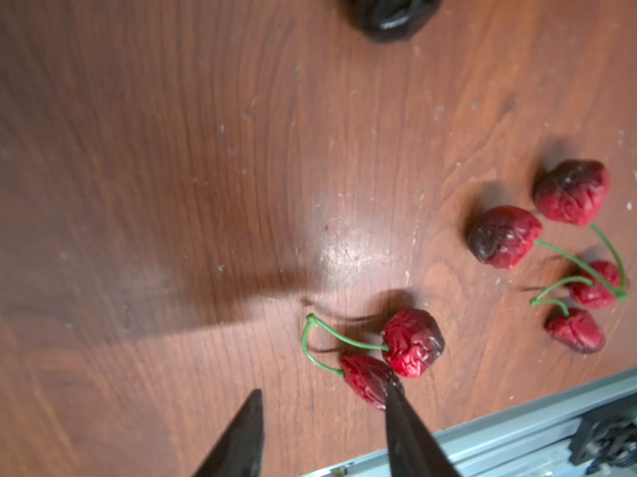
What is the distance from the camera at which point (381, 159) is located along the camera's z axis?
0.109 meters

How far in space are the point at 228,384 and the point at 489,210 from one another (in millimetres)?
145

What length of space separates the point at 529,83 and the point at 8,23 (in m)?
0.174

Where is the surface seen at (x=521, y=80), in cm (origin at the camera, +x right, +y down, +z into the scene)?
(8.7, -6.3, 11.3)

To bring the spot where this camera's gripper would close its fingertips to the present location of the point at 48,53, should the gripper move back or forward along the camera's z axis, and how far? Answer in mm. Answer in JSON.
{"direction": "back", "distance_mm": 18}

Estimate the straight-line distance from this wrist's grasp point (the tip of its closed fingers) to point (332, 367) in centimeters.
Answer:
4.9

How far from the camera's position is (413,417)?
75 mm

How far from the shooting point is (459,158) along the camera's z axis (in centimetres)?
11.8

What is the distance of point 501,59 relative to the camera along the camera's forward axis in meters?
0.108

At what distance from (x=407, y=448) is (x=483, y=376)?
15.7 centimetres

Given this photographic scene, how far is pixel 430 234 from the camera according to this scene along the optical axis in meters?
0.128

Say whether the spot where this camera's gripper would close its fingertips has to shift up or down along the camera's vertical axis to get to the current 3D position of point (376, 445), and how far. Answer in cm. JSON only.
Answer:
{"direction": "down", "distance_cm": 7.9}

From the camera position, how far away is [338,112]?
0.098 meters

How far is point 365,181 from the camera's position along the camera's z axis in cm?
11.0

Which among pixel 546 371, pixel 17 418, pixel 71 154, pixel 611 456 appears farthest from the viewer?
pixel 611 456

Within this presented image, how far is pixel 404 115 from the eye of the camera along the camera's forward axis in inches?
4.14

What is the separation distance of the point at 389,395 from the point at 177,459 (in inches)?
4.72

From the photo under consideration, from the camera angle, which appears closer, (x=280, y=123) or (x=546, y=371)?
(x=280, y=123)

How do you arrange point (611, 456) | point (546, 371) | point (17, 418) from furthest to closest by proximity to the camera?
point (611, 456) > point (546, 371) > point (17, 418)

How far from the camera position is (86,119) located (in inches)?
3.20

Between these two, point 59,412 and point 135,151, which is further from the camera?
point 59,412

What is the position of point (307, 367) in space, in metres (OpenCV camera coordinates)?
(-0.006, 0.062, 0.136)

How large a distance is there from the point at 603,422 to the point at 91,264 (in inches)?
16.84

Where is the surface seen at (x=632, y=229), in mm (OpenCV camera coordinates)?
(209, -5, 171)

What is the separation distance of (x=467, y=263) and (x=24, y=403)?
202mm

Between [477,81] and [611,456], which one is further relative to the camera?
[611,456]

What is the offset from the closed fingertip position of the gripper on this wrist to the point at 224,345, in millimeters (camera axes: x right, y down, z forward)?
(-44, -9, 26)
